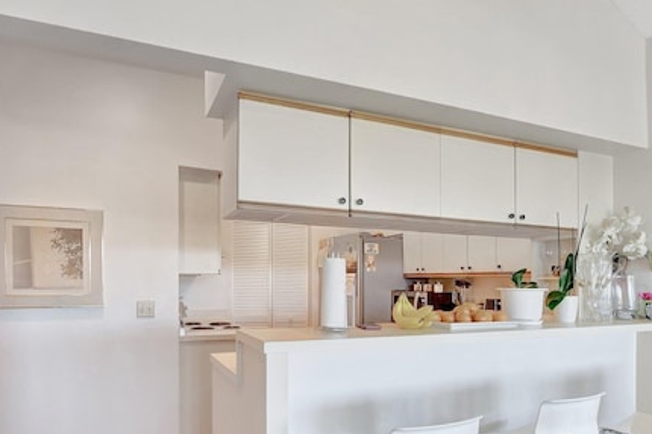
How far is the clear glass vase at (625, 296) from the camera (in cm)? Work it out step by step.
Endpoints: (624, 273), (624, 319)
Real size ≈ 26.4 cm
Apparent size = 319 − 273 = 46 px
Focal length ≈ 480 px
Depth = focal length × real size / apparent size = 480 × 26.4 / 46 = 275.5 cm
